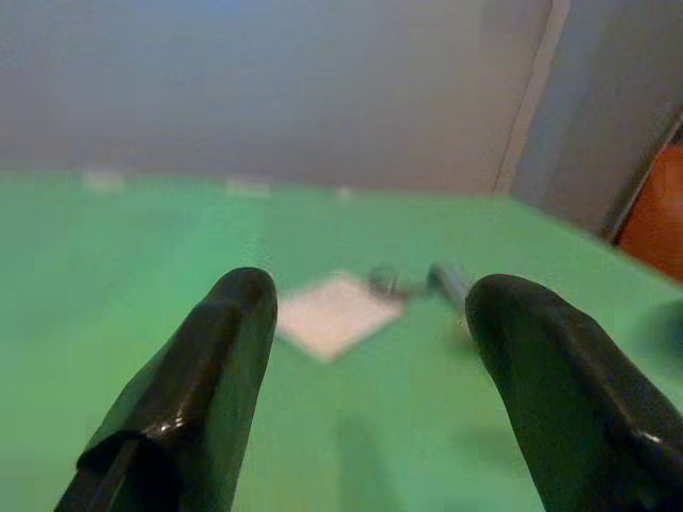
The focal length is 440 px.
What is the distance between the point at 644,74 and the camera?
0.818 meters

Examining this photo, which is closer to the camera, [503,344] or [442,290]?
[503,344]

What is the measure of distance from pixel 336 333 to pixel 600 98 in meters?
0.834

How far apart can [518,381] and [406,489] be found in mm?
80

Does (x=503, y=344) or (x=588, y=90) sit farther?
(x=588, y=90)

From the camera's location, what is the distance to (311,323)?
22.2cm

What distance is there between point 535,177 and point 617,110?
0.206m

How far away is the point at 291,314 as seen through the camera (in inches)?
8.93

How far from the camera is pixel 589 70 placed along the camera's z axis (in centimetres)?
78.2

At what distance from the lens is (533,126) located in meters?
0.791

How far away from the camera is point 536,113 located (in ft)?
2.567

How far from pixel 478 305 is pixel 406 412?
0.091 metres

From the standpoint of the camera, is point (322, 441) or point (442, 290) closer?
point (322, 441)

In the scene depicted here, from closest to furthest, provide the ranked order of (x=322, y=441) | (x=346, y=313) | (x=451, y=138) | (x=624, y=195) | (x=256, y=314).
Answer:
1. (x=256, y=314)
2. (x=322, y=441)
3. (x=346, y=313)
4. (x=451, y=138)
5. (x=624, y=195)

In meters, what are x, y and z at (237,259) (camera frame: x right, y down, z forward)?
(-0.069, 0.001, 0.276)

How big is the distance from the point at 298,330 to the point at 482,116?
2.192 ft

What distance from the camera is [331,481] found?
0.140m

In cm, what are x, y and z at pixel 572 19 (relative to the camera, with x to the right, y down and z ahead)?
(38.7, -41.0, 74.0)

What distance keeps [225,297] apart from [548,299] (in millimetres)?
59

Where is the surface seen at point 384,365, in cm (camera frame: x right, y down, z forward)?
(1.8, 4.9, 20.0)

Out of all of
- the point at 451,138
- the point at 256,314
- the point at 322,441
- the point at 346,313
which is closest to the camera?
the point at 256,314

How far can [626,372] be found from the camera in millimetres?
63

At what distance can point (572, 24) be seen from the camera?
0.742 metres
